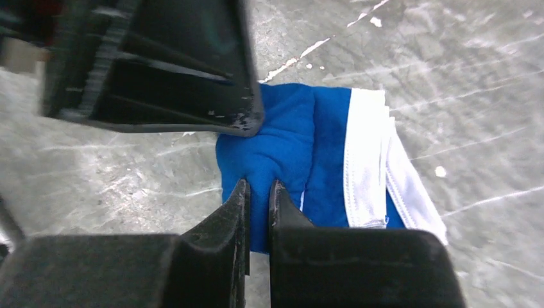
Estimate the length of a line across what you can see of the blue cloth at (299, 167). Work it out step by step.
Physical size ≈ 6.7 cm
Endpoints: (219, 166), (343, 169)
Apparent size = √((343 - 219)² + (169 - 166)²) = 124 px
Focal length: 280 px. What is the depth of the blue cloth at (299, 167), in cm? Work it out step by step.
Distance = focal length · physical size / apparent size = 280 · 6.7 / 124 = 15.1 cm
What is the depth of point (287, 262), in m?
0.032
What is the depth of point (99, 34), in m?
0.065
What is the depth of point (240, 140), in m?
0.146
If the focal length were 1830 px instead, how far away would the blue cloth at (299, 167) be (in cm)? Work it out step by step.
Distance = focal length · physical size / apparent size = 1830 · 6.7 / 124 = 98.9 cm
